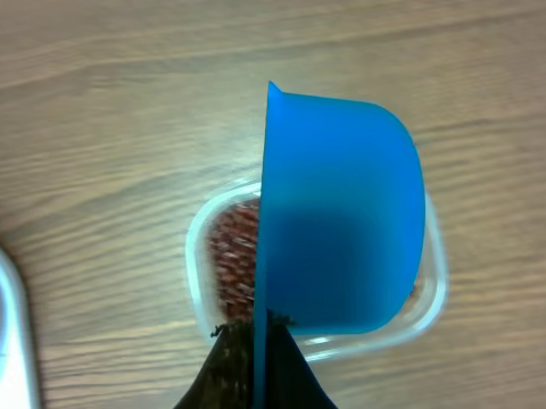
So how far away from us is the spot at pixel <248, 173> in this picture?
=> around 30.3 centimeters
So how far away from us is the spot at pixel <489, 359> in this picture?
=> around 30.5 centimeters
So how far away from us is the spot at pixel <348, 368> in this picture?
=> around 30.1 centimeters
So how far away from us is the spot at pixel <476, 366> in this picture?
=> around 30.4 centimeters
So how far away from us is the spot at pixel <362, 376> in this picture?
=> around 30.1 centimeters
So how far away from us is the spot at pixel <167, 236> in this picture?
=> around 29.9 centimeters
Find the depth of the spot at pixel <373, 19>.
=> around 30.9 centimeters
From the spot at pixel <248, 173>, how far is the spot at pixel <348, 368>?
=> around 17.9 centimeters
